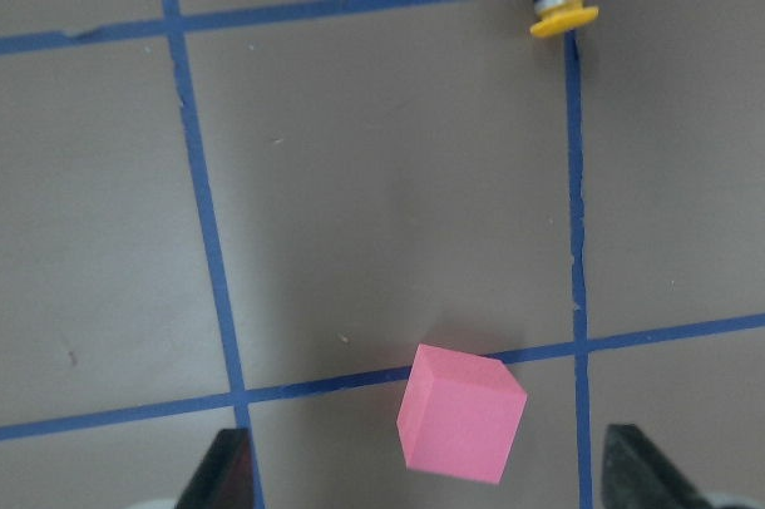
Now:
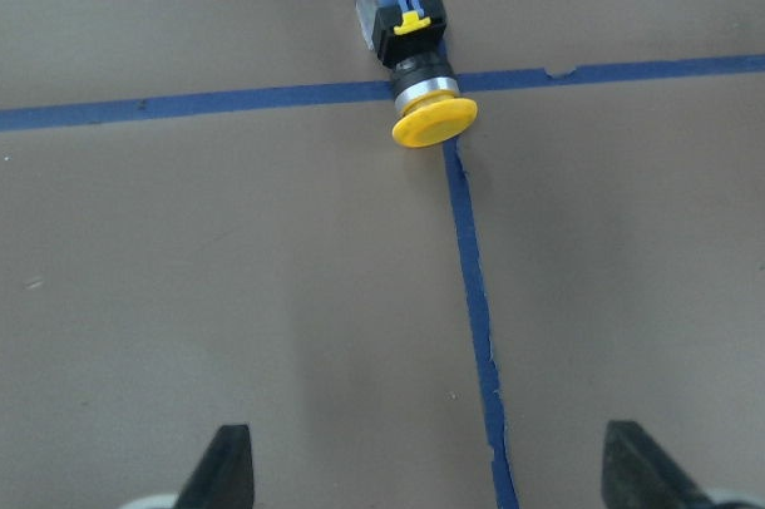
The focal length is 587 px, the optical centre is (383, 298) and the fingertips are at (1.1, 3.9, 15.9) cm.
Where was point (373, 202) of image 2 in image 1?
[508, 80]
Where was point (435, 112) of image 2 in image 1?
[566, 19]
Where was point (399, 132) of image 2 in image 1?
[536, 30]
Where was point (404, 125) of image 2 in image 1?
[540, 27]
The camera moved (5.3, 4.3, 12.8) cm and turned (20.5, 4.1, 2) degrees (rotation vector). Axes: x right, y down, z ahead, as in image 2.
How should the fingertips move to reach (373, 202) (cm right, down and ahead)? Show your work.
Match in image 1: (508, 80)
Lens distortion: small
Without the rotation = (508, 80) rotated by (-20.5, -4.1, -2) degrees = (454, 297)
Parallax in y = 297 - 202 = 95 px
Pixels from centre = 297 - 298 = -1 px
Depth = (focal length * move down - pixels from centre * move ahead) / parallax = (587 * 4.3 - (-1) * 12.8) / 95 = (2524.1 - (-12.8)) / 95 = 2536.9 / 95 = 26.7 cm
Right of the camera = (x - centre x) * depth / focal length = (373 - 383) * 26.7 / 587 = -0.5 cm
Down from the camera = (y - centre y) * depth / focal length = (202 - 298) * 26.7 / 587 = -4.4 cm
From the fingertips = (right, down, depth) - fingertips = (-0.5, -4.4, 26.7) - (1.1, 3.9, 15.9) = (-1.6, -8.3, 10.8) cm
Would the fingertips close on that exact spot? no
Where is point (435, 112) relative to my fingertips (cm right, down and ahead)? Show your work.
Match in image 1: (566, 19)
Lens distortion: small
Without the rotation = (566, 19) rotated by (-20.5, -4.1, -2) degrees = (500, 245)
Parallax in y = 245 - 112 = 133 px
Pixels from centre = 245 - 298 = -53 px
Depth = (focal length * move down - pixels from centre * move ahead) / parallax = (587 * 4.3 - (-53) * 12.8) / 133 = (2524.1 - (-678.4)) / 133 = 3202.5 / 133 = 24.1 cm
Right of the camera = (x - centre x) * depth / focal length = (435 - 383) * 24.1 / 587 = 2.1 cm
Down from the camera = (y - centre y) * depth / focal length = (112 - 298) * 24.1 / 587 = -7.6 cm
From the fingertips = (right, down, depth) - fingertips = (2.1, -7.6, 24.1) - (1.1, 3.9, 15.9) = (1.0, -11.5, 8.2) cm
Would the fingertips close on that exact spot? no
